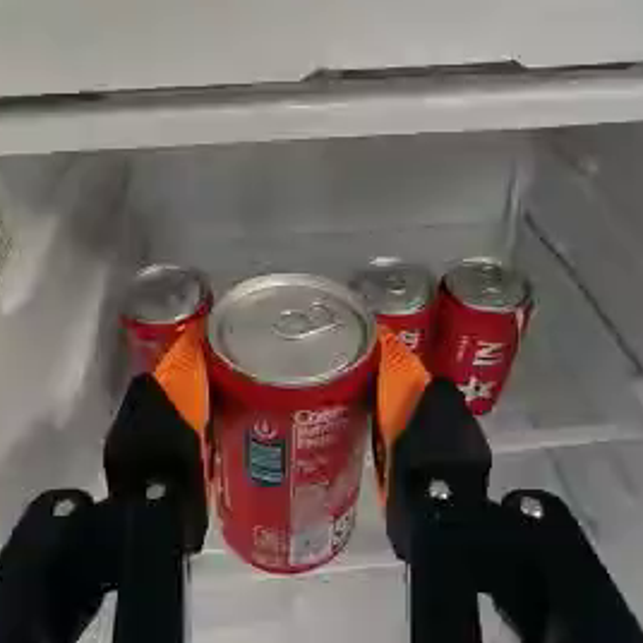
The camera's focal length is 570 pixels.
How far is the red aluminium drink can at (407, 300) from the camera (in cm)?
35.1
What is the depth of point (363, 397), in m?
0.149
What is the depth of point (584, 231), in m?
0.481
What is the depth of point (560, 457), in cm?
53.9
